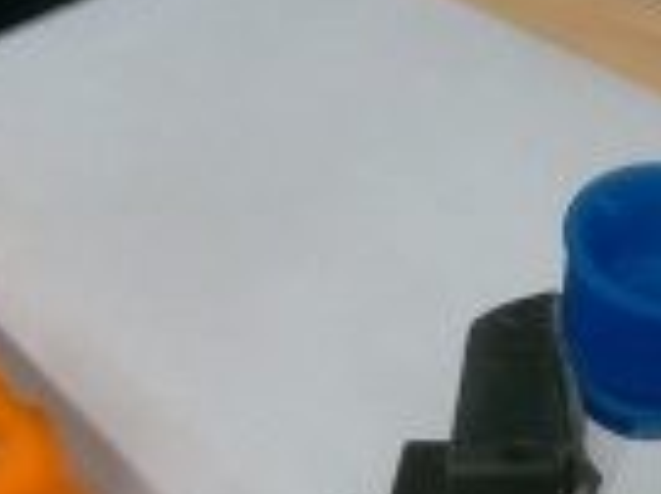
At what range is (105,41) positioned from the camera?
0.537m

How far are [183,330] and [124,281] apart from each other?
0.038m

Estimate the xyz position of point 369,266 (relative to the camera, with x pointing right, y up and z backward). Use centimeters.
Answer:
(1.5, -0.7, -38.4)

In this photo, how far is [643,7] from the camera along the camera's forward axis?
52.7 cm

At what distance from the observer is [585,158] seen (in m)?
0.409

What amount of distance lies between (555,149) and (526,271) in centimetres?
7.2

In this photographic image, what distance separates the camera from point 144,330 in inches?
14.90

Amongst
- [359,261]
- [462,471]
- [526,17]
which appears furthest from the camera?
[526,17]

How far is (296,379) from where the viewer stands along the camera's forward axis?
1.142ft

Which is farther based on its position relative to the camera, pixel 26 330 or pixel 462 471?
pixel 26 330

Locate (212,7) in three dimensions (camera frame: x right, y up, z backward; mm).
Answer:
(-53, 115, -547)

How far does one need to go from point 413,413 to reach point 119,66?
0.261m

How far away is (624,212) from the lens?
71 millimetres

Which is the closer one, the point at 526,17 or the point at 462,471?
the point at 462,471

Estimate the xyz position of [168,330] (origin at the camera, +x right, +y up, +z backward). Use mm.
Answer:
(-53, -29, -376)

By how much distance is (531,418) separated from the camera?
7.7cm

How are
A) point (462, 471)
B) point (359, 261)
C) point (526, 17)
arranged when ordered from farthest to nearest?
point (526, 17)
point (359, 261)
point (462, 471)

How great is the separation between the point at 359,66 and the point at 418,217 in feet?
0.367

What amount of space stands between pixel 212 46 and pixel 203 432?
0.236 meters

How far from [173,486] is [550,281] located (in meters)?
0.141

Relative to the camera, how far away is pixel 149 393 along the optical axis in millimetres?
355

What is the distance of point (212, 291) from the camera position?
0.388 metres

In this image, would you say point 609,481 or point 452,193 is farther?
point 452,193
